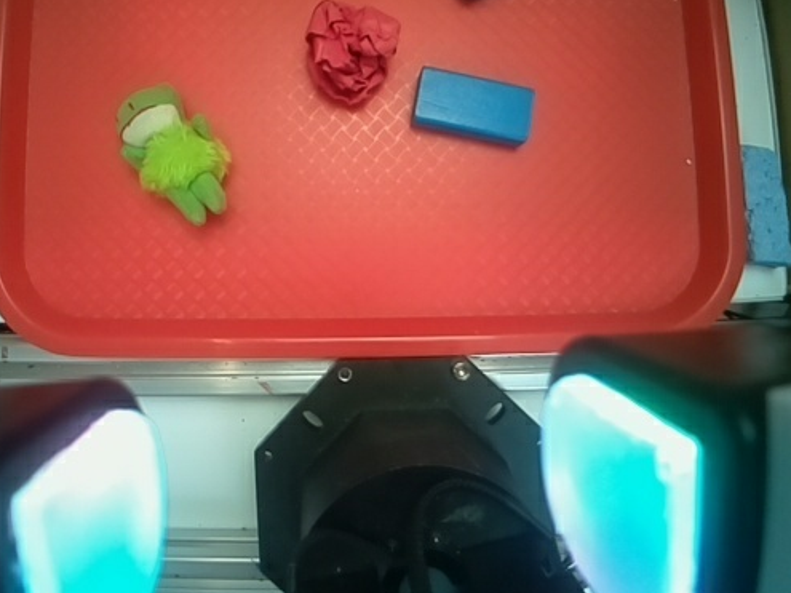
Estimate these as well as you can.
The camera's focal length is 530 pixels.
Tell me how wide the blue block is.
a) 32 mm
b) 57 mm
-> a) 32 mm
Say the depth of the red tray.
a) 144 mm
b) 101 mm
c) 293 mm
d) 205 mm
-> c) 293 mm
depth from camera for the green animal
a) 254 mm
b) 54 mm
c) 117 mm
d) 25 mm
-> a) 254 mm
